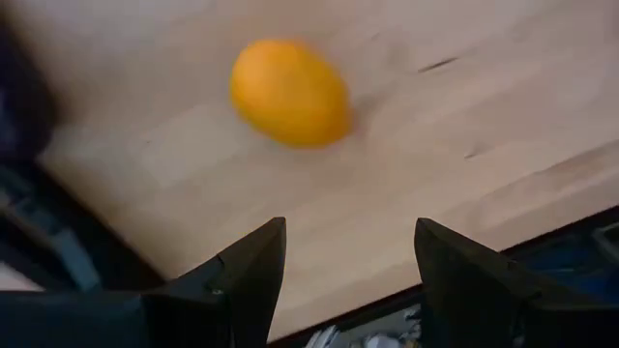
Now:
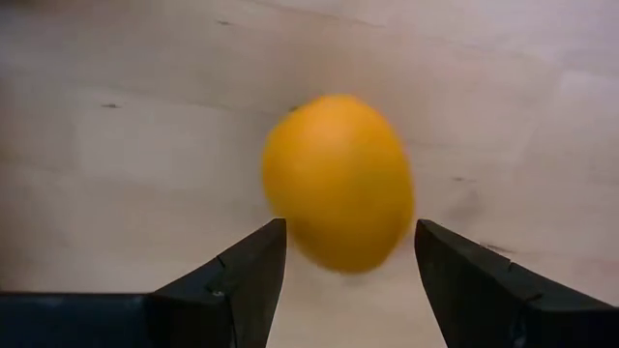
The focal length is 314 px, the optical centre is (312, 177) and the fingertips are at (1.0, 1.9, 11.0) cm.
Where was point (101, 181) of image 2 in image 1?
[176, 186]
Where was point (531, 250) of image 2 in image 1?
[461, 51]
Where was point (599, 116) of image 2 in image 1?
out of view
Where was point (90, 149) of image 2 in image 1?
[158, 172]
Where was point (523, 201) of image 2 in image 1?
[429, 20]
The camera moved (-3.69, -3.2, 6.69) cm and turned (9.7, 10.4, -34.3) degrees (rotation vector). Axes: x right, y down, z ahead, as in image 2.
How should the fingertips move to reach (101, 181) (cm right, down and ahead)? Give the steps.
Match in image 1: (176, 186)
Lens distortion: small
With the camera's turn undone = (176, 186) rotated by (-9.7, -10.4, 34.3) degrees = (111, 136)
Parallax in y = 136 − 181 = -45 px
Pixels from centre = 136 − 177 = -41 px
Depth = (focal length × move down − pixels from centre × move ahead) / parallax = (314 × (-3.2) − (-41) × 6.69) / (-45) = (-1004.8 − (-274.29)) / (-45) = -730.51 / (-45) = 16.2 cm
Right of the camera ≈ -11.1 cm
Down from the camera ≈ 0.2 cm
From the fingertips = (right, down, depth) − fingertips = (-11.1, 0.2, 16.2) − (1.0, 1.9, 11.0) = (-12.1, -1.7, 5.2) cm
Between the fingers? no
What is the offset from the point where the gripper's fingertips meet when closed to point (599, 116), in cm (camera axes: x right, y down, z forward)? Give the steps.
Match in image 1: out of view, so can't triangulate
Depth by eye ≈ 14.9 cm
Right of the camera ≈ 13.8 cm
Down from the camera ≈ -2.9 cm
From the fingertips = (right, down, depth) − fingertips = (13.8, -2.9, 14.9) − (1.0, 1.9, 11.0) = (12.8, -4.8, 3.9) cm
Between the fingers? no
